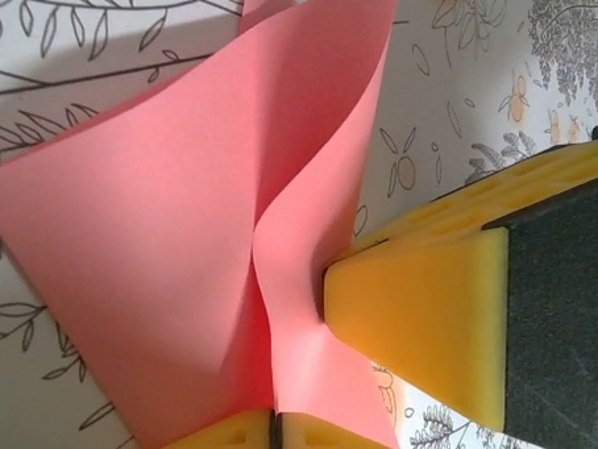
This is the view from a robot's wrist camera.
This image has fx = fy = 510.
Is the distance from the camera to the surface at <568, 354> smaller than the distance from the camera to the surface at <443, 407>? yes
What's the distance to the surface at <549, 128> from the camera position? approximately 23.6 cm
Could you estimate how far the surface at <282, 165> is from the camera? approximately 9.7 cm
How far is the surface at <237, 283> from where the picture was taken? approximately 8.9 cm
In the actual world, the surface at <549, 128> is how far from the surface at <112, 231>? approximately 21.8 cm
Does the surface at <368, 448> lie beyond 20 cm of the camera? no
